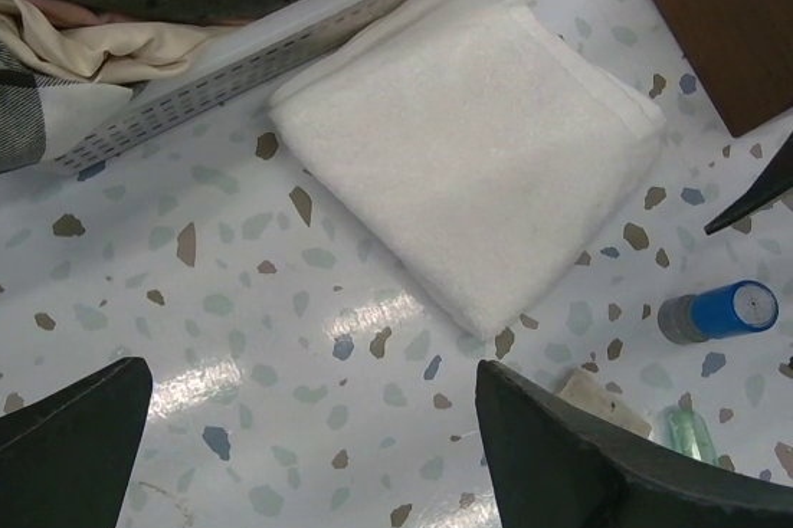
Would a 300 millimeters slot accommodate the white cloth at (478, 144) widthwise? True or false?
true
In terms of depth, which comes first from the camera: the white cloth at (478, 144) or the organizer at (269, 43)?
The organizer, I think.
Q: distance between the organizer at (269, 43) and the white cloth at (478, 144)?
Around 13.6 centimeters, point to point.
